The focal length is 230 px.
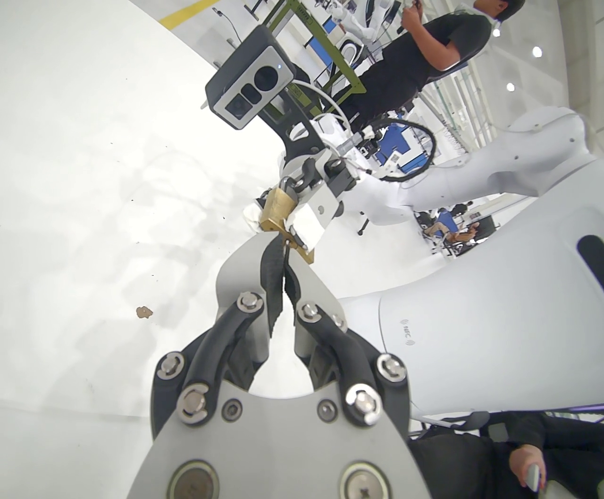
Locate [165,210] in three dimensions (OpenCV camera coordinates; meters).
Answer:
(-0.147, -0.050, 0.273)

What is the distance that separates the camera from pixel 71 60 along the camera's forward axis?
25.5 cm

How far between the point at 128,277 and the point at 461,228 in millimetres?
5666

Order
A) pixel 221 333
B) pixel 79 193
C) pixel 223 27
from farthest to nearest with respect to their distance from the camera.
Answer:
pixel 223 27 > pixel 79 193 > pixel 221 333

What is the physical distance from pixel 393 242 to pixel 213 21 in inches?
143.55

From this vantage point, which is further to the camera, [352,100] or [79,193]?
[352,100]

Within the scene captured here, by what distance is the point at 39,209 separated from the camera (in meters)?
0.182

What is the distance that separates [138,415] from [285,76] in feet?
0.954

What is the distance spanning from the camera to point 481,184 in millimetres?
398

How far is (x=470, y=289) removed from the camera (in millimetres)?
300

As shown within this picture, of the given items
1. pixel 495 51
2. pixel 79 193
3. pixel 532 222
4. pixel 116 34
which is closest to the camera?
pixel 79 193

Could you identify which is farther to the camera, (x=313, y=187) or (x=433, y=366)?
(x=433, y=366)

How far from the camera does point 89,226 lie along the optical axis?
0.207 metres

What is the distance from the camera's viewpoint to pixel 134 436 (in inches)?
6.56

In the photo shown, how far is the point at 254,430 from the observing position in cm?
5.3

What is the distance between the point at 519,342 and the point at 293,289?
30.6 centimetres

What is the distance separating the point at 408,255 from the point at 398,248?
1.399 ft

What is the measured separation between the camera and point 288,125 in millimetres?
226

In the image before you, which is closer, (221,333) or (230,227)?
(221,333)

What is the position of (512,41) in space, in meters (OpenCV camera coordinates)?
(3.875, -3.600, 3.276)

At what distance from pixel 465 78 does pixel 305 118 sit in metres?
6.211

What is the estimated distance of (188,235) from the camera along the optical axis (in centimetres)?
28.2

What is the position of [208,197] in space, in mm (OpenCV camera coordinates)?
(-114, -80, 332)
